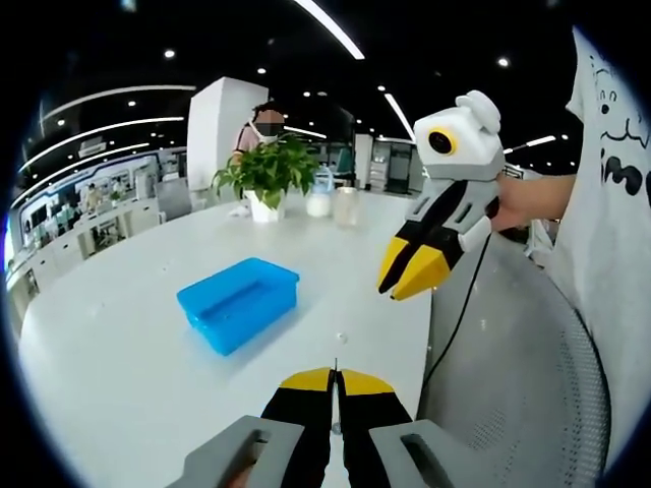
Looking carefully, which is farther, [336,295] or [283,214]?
[283,214]

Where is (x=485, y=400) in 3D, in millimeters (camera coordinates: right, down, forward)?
(185, 170, 183)

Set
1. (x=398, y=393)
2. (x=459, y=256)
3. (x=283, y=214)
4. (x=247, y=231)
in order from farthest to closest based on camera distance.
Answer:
(x=283, y=214) → (x=247, y=231) → (x=398, y=393) → (x=459, y=256)

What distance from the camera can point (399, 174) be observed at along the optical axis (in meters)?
5.638

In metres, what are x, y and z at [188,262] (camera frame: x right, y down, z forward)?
(-0.386, -0.005, 0.457)

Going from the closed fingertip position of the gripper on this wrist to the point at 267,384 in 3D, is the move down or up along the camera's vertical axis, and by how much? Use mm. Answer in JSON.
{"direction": "down", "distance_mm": 79}

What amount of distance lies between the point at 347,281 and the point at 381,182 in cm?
605.2

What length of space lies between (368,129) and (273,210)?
237.02 inches

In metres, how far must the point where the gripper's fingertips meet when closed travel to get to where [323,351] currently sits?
0.161

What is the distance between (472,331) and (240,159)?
0.857 meters

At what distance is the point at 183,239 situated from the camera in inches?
23.83

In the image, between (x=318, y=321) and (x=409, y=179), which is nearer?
(x=318, y=321)

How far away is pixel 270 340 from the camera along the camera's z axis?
0.274 metres

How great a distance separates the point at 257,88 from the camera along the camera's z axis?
8.088 feet

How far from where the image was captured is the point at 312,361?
0.816ft

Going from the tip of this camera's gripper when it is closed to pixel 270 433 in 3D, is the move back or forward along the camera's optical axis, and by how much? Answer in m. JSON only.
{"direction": "back", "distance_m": 0.068}

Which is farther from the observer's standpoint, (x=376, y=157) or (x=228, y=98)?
(x=376, y=157)

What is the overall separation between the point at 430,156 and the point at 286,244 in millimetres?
485

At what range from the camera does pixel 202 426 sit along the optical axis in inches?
5.59

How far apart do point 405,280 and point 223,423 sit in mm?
227

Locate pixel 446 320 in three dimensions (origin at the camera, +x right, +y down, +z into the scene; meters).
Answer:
(0.186, 0.097, 0.332)

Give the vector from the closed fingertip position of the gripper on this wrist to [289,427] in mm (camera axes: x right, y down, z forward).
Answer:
(-19, -7, -63)

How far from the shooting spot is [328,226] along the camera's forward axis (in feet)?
2.513

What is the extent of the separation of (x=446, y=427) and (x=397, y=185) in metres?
6.295

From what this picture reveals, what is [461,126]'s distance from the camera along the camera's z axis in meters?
0.121

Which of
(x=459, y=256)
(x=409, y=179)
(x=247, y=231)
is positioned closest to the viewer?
(x=459, y=256)

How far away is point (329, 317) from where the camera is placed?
0.327 metres
